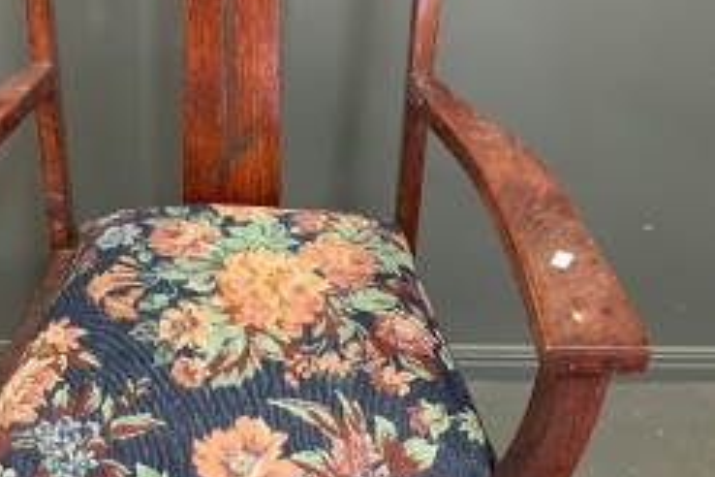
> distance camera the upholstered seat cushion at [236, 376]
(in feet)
5.1 ft
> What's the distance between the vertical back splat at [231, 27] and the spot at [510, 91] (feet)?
1.6 ft
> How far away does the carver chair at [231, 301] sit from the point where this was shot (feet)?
5.4 ft
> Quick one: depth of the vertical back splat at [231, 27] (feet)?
5.9 ft
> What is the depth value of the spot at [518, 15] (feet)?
6.8 ft
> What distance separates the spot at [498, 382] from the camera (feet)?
7.8 ft
